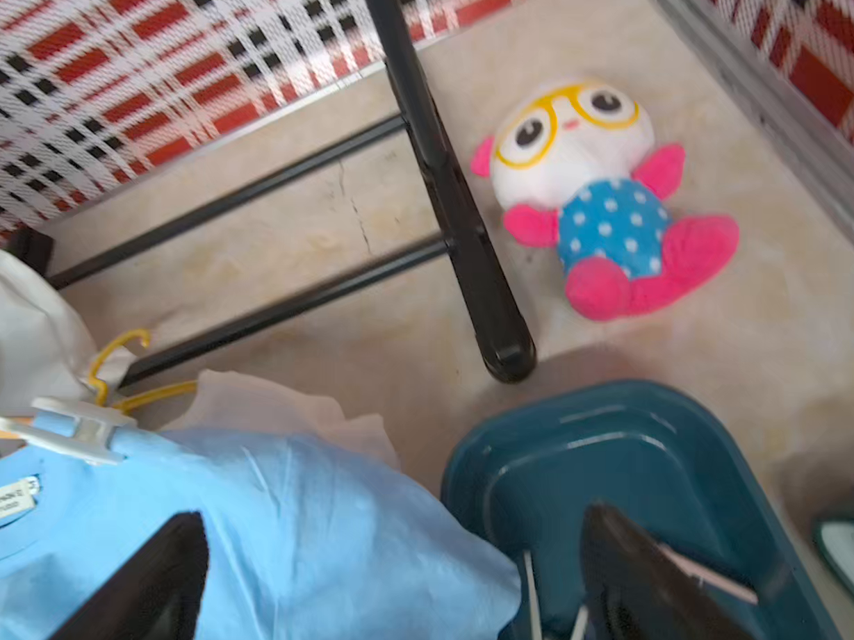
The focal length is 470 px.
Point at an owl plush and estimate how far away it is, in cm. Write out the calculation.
Location: (571, 163)
Endpoints: (522, 105), (684, 294)
Size in pixels = sqrt((684 - 522)^2 + (294 - 105)^2) = 249 px
True size: about 17.7 cm
Distance from the camera = focal length * true size / size in pixels = 470 * 17.7 / 249 = 33.4 cm
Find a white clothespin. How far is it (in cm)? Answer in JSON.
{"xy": [99, 421], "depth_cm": 23.1}
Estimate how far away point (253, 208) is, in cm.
54.9
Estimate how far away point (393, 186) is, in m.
0.494
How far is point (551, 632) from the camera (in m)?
0.288
